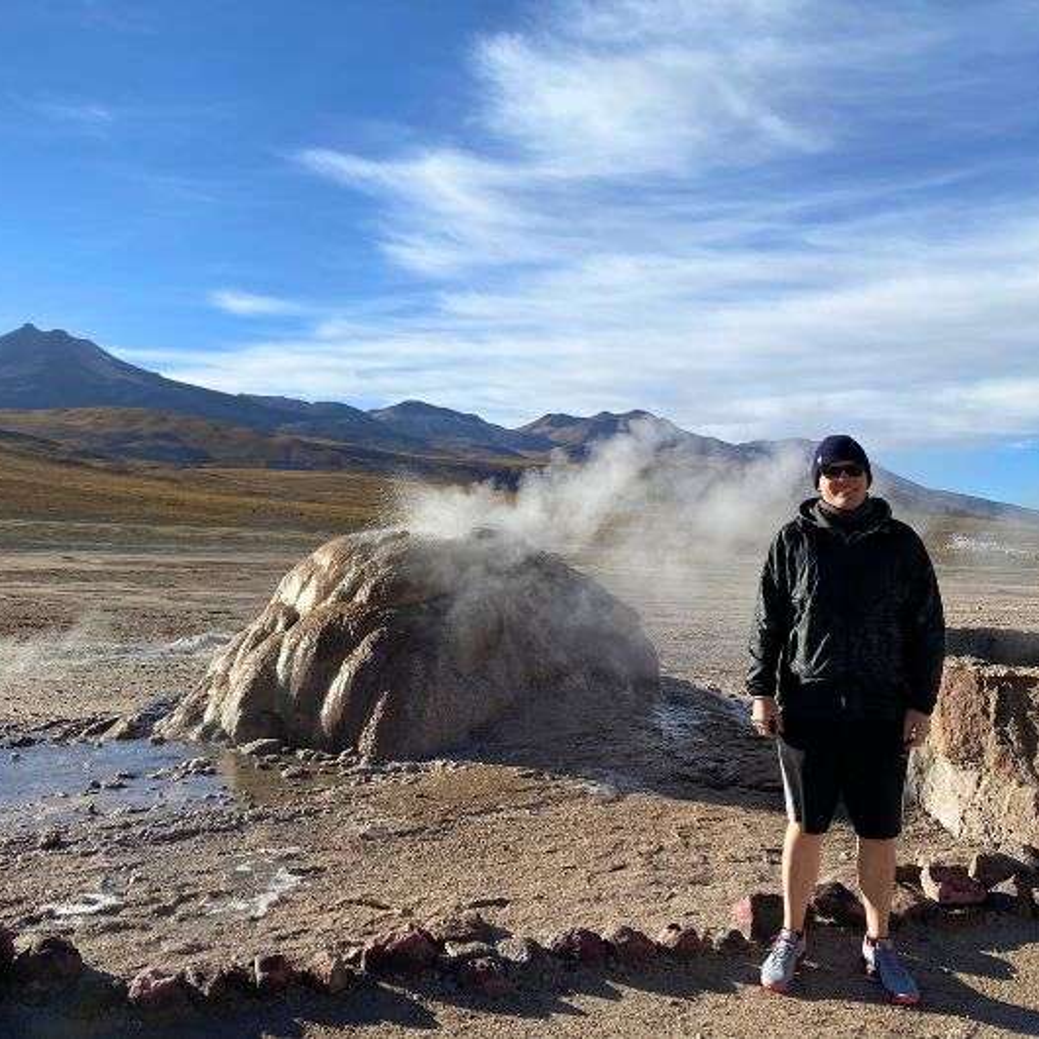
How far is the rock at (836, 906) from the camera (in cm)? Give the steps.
Edge pixels: (808, 910), (863, 910)
Actual span: about 24.8 cm
Apparent span = 863 - 808 = 55 px
Focal length: about 1160 px
Distance from the camera = focal length * actual span / apparent span = 1160 * 24.8 / 55 = 523.1 cm
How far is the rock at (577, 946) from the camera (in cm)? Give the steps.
Edge pixels: (550, 945), (611, 948)
Actual span: about 25.6 cm
Apparent span = sqrt((611 - 550)^2 + (948 - 945)^2) = 61 px
Distance from the camera = focal length * actual span / apparent span = 1160 * 25.6 / 61 = 486.8 cm
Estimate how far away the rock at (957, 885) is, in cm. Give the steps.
Edge pixels: (920, 886), (986, 888)
Actual span: about 31.1 cm
Apparent span = sqrt((986 - 920)^2 + (888 - 886)^2) = 66 px
Distance from the camera = focal length * actual span / apparent span = 1160 * 31.1 / 66 = 546.6 cm
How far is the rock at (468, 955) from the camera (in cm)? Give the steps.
Edge pixels: (442, 957), (493, 948)
Actual span: about 21.4 cm
Apparent span = sqrt((493 - 442)^2 + (957 - 948)^2) = 52 px
Distance from the camera = focal length * actual span / apparent span = 1160 * 21.4 / 52 = 477.4 cm
